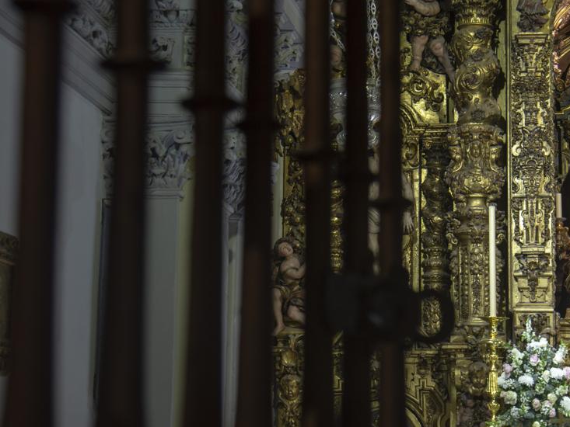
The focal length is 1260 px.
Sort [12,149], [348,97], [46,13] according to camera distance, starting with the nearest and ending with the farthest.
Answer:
[46,13], [348,97], [12,149]

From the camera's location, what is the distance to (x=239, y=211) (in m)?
10.8

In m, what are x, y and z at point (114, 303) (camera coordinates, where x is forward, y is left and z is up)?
(1.49, 0.20, -0.10)

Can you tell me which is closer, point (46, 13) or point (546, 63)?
point (46, 13)

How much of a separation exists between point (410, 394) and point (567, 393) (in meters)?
2.24

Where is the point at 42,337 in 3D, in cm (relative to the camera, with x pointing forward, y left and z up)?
(136, 26, -13)

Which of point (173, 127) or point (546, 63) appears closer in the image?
point (173, 127)

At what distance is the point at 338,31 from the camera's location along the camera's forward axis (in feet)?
29.1

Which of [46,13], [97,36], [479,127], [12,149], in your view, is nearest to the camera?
[46,13]

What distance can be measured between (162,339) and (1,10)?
2.76 m

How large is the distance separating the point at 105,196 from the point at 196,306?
790cm

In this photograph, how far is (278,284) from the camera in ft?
39.3

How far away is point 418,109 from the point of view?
14.8 m

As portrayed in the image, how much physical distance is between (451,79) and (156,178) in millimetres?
6421

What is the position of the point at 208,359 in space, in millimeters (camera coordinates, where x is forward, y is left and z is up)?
(1579, 94, -181)

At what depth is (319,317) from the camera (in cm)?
177

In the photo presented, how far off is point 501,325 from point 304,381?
41.2 feet

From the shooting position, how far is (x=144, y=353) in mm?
1526

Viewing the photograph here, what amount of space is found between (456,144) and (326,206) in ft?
41.7

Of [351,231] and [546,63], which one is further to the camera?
[546,63]

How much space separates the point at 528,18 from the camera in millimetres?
14657

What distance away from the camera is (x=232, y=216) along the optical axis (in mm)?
11084

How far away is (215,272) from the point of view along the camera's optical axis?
1626 mm
